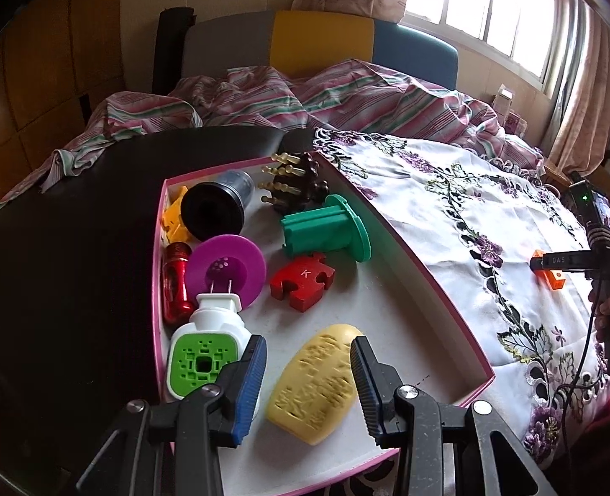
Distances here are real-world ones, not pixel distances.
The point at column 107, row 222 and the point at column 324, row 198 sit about 11 inches from each other.
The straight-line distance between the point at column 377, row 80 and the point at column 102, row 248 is 31 inches.
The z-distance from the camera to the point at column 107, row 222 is 10 inches.
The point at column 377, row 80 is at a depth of 25 inches.
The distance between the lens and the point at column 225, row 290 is 6 inches.
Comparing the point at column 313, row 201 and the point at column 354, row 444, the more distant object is the point at column 313, row 201.
